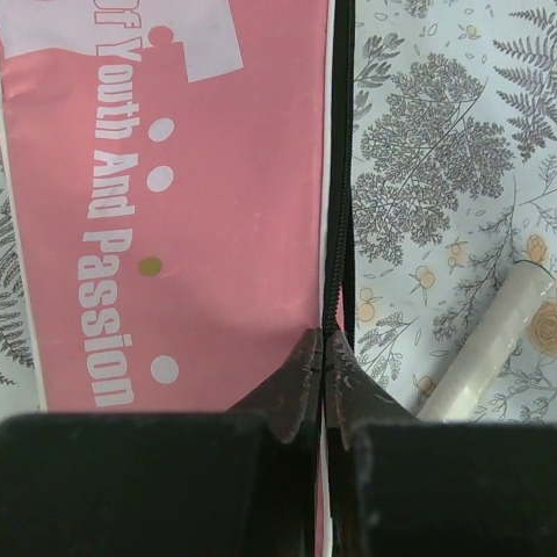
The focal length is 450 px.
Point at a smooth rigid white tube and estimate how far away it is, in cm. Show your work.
Position in the image: (475, 368)
Edge pixels: (470, 336), (507, 359)
Size in the image = √((507 - 470)² + (359 - 336)²) = 44 px
Physical size ≈ 2.6 cm
Depth = focal length · physical size / size in the image = 450 · 2.6 / 44 = 26.6 cm
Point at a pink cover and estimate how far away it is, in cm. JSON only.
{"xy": [163, 121], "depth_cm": 18.9}
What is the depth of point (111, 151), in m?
0.187
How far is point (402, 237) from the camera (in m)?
0.287
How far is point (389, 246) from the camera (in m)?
0.284
